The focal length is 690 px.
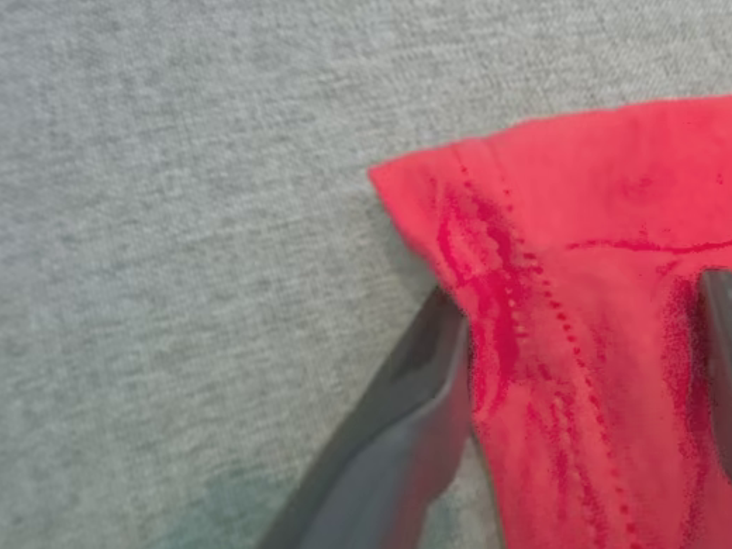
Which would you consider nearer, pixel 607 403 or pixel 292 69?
pixel 607 403

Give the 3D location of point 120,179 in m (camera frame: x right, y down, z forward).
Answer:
(-0.034, -0.014, 0.111)

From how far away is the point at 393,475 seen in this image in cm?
7.6

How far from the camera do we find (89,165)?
0.112 metres

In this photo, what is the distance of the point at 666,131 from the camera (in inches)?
4.32

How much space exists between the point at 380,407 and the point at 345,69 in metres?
0.060

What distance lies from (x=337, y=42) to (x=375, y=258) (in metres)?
0.039

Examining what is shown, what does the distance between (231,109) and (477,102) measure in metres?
0.038

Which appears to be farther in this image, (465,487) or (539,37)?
(539,37)

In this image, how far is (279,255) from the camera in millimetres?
107

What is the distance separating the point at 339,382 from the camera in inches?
3.97

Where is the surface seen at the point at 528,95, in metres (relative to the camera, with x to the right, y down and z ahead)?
(0.027, -0.031, 0.115)

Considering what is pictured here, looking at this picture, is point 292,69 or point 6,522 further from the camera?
point 292,69

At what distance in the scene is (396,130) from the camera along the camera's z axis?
113 millimetres

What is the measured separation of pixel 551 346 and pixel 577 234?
0.018m

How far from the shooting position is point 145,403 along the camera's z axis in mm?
101

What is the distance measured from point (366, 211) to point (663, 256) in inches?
1.88

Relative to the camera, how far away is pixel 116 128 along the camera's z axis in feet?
0.373

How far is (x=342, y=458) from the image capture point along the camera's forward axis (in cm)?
7.8

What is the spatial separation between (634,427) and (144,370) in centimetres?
6.7

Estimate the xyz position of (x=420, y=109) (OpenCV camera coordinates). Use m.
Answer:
(0.009, -0.027, 0.114)
